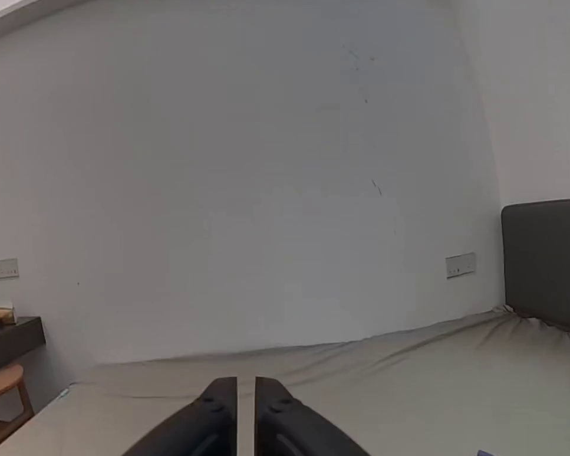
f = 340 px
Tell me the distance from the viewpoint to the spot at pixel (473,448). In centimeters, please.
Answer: approximately 57.1cm
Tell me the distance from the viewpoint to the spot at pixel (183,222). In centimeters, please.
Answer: approximately 134.9cm
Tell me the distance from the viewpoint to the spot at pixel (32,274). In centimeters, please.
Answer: approximately 127.7cm
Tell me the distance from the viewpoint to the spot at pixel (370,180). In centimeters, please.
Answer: approximately 142.2cm
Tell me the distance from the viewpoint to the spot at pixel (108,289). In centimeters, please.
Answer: approximately 131.5cm
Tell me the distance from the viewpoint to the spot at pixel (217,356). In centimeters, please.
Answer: approximately 134.0cm
